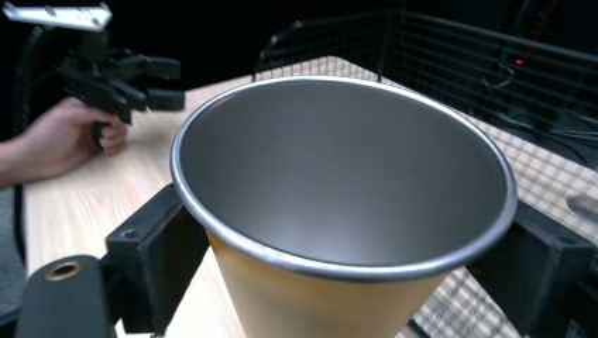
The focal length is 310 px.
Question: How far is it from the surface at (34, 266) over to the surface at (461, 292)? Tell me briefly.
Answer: The surface at (34, 266) and the surface at (461, 292) sit about 15.1 inches from each other.

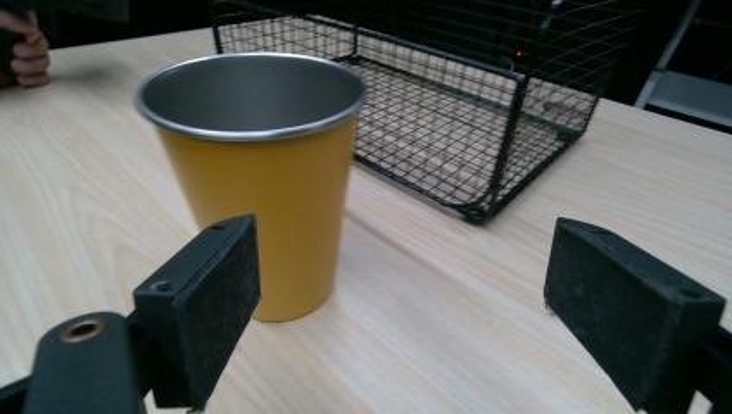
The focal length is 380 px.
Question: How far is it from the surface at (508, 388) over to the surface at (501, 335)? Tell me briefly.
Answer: The surface at (508, 388) and the surface at (501, 335) sit about 1.1 inches from each other.

